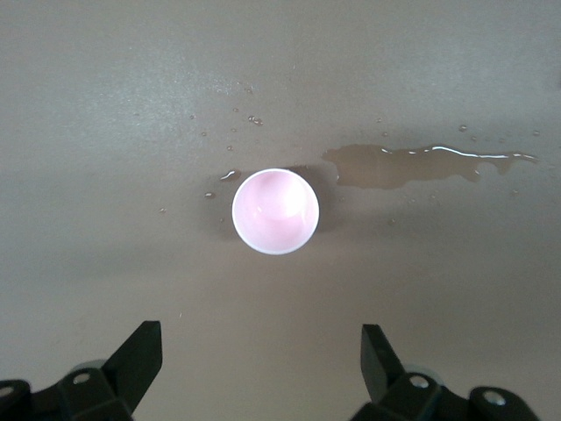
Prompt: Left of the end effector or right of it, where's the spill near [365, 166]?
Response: right

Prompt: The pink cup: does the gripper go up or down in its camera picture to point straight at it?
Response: up

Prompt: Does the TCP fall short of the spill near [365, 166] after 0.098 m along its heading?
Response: Yes.

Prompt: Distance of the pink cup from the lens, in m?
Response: 0.38

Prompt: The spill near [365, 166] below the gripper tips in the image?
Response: No.

